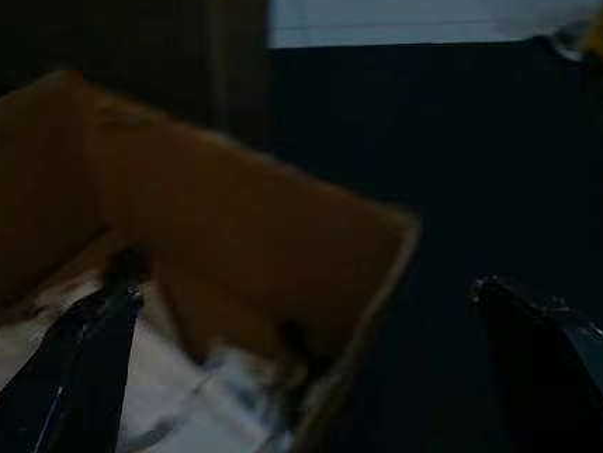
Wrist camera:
Q1. Say the depth of the spot at pixel (193,314).
A) 29.4 cm B) 53.9 cm C) 16.1 cm
A1. B

Q2. Say the depth of the spot at pixel (208,35).
A) 57.0 cm B) 97.9 cm C) 168.2 cm
A2. A

Q3. Say the depth of the spot at pixel (166,386).
A) 57.8 cm B) 41.0 cm
A3. B

Q4. Say the depth of the spot at pixel (10,293).
A) 52.4 cm B) 99.1 cm
A4. A

Q5. Say the depth of the spot at pixel (174,422).
A) 55.6 cm B) 27.0 cm C) 38.8 cm D) 79.8 cm
A5. C

Q6. Say the depth of the spot at pixel (23,443).
A) 6.8 cm B) 4.3 cm C) 2.7 cm
A6. A

Q7. From the spot at pixel (377,304), how far is the spot at pixel (166,386)?
A) 34.7 cm B) 17.0 cm C) 8.3 cm
A7. B

Q8. Depth reading at the spot at pixel (377,304)?
A) 34.6 cm B) 112.7 cm C) 203.5 cm D) 62.4 cm
A8. A

